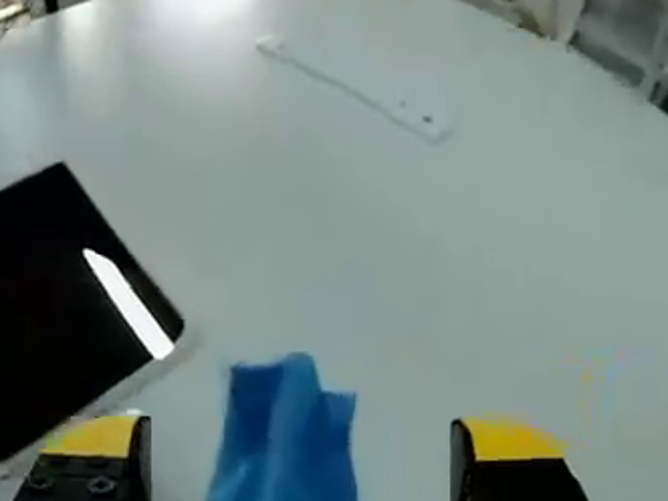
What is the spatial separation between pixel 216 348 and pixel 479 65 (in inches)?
22.41

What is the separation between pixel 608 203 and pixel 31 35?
900mm

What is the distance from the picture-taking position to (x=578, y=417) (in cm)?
23.7

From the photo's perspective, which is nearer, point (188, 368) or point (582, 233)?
point (188, 368)

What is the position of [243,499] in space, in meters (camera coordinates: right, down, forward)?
(-0.037, 0.112, 0.164)

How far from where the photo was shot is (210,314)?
0.832 feet

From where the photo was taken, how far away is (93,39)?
1.697 feet

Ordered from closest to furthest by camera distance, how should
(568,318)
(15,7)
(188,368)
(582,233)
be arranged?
(188,368)
(568,318)
(582,233)
(15,7)

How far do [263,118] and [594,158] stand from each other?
0.406m

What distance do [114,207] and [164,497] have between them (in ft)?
0.725

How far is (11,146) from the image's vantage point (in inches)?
13.11

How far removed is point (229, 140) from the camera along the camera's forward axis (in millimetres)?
373

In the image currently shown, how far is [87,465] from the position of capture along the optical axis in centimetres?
7.5

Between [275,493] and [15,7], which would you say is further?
[15,7]

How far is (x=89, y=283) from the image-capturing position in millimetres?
247

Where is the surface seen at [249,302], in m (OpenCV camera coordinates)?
(-0.053, 0.033, 0.264)

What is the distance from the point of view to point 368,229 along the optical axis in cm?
32.1

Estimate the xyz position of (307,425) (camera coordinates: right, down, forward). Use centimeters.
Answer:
(-1.1, 8.3, 18.9)

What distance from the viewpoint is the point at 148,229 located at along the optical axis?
0.290 meters

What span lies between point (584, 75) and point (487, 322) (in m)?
0.676

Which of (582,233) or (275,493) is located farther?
(582,233)

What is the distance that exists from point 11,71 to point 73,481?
24.81 inches

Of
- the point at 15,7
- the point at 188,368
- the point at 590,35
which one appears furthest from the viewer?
the point at 15,7
